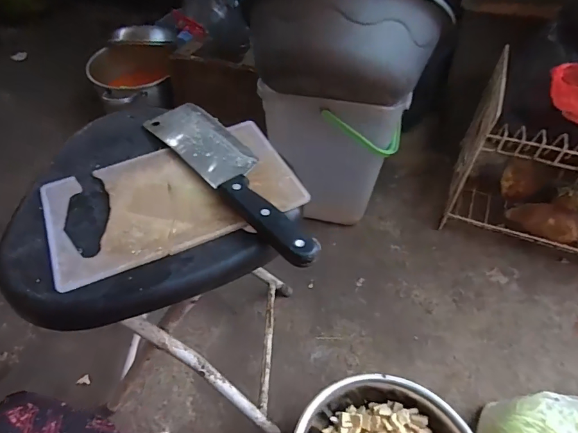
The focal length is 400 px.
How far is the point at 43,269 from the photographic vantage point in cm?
32.8

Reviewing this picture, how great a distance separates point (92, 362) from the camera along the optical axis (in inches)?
28.55

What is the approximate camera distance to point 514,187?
34.96 inches

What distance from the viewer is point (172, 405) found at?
0.690m

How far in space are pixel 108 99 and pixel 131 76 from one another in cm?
26.9

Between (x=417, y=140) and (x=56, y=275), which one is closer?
(x=56, y=275)

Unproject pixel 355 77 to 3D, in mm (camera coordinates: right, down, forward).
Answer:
(96, -203, 601)

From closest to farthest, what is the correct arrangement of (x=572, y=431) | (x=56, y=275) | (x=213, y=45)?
(x=56, y=275), (x=572, y=431), (x=213, y=45)

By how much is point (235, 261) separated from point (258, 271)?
0.388 metres

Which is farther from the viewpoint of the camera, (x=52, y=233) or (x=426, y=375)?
(x=426, y=375)

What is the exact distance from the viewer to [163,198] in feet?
1.290

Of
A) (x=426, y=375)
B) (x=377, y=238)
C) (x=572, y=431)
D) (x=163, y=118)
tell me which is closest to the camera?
(x=163, y=118)

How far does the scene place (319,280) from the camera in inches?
33.63

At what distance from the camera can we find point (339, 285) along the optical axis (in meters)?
0.849

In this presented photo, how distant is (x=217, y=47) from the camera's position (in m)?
1.022

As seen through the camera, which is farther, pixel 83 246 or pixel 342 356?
pixel 342 356

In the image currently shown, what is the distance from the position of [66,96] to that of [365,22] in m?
1.678

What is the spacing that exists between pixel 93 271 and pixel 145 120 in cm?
21.9

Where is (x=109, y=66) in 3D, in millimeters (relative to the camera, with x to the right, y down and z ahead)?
(-551, -460, 1197)

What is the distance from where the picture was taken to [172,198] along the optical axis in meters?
0.394

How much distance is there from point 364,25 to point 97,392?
0.745 metres

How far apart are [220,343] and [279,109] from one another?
0.457 meters

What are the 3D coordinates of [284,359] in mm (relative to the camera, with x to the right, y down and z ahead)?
(-10, 262, 745)
